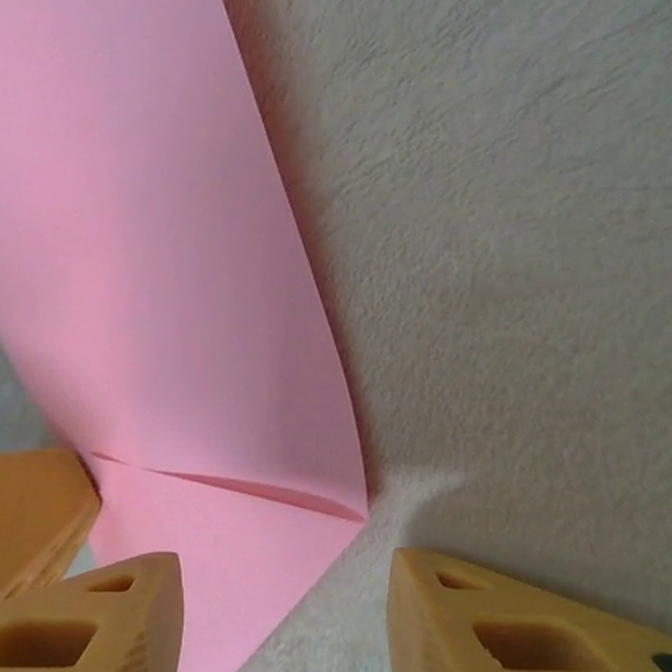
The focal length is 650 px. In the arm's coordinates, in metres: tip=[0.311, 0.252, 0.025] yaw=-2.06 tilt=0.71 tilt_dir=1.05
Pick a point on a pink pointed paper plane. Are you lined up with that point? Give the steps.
Pink pointed paper plane: pixel (66, 100)
Going straight down, the gripper lands at: (337, 536)
Gap right in the picture ≈ -0.056 m
Gap up in the picture ≈ 0.062 m
Picture right, in the arm's axes = (cos(yaw), sin(yaw)) = (cos(-2.06), sin(-2.06)) = (-0.470, -0.883)
Picture up, in the arm's axes = (-sin(yaw), cos(yaw)) = (0.883, -0.470)
Move = gap right · picture right + gap up · picture up = -0.056 · (-0.470, -0.883) + 0.062 · (0.883, -0.470) = (0.081, 0.020) m
Target = tip + move = (0.311, 0.252) + (0.081, 0.020) = (0.392, 0.272) m
Length of the move = √(0.081² + 0.020²) = 0.083 m
Lined up (within 0.02 m)? 0.083 ≥ 0.02, so no
